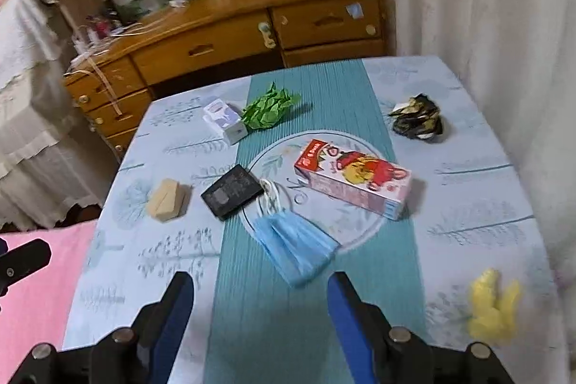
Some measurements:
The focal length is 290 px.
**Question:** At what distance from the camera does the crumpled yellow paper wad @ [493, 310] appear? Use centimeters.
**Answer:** Around 18.0 cm

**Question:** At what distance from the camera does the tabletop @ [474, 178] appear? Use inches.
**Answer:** Around 11.9 in

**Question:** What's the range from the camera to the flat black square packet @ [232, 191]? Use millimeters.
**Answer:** Around 380 mm

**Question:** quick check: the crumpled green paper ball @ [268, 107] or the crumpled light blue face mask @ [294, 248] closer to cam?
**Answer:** The crumpled light blue face mask

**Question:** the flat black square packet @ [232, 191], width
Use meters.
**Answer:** Around 0.073 m

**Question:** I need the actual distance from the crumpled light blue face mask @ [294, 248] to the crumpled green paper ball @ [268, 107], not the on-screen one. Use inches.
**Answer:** Around 9.1 in

